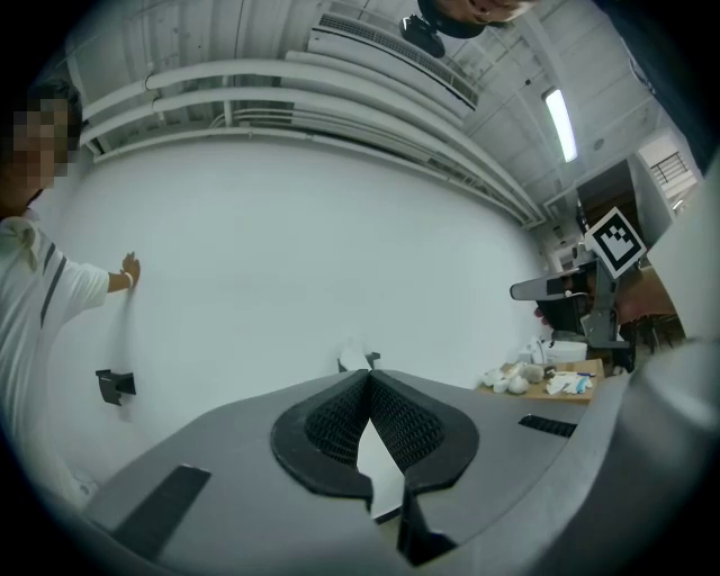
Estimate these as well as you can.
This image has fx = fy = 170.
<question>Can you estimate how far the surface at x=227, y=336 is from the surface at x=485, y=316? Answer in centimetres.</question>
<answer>About 169.6 cm.</answer>
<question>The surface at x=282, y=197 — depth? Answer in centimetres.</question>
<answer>Around 81.0 cm.</answer>
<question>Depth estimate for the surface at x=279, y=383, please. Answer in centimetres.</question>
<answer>58.7 cm from the camera.</answer>
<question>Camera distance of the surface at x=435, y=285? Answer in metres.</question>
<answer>That's 1.066 m.</answer>
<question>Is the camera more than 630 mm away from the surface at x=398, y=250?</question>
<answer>yes</answer>
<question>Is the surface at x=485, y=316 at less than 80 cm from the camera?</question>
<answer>no</answer>
